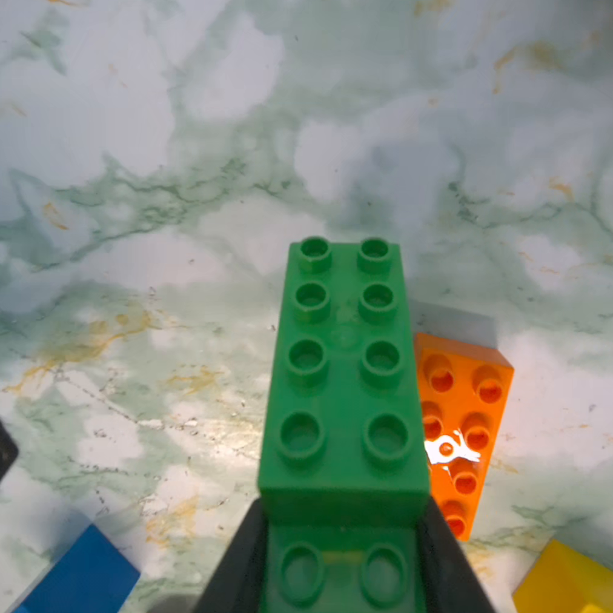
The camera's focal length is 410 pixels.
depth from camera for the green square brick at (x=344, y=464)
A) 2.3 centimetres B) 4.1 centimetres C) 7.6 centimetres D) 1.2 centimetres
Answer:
C
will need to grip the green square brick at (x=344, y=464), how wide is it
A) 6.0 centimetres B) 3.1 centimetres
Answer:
B
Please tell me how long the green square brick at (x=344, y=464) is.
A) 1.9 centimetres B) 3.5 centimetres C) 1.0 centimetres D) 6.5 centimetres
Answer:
D
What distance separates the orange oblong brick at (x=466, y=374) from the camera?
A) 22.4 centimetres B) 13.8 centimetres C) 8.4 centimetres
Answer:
B
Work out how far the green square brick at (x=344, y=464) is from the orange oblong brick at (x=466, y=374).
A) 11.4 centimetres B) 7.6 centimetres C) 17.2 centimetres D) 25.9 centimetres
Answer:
B
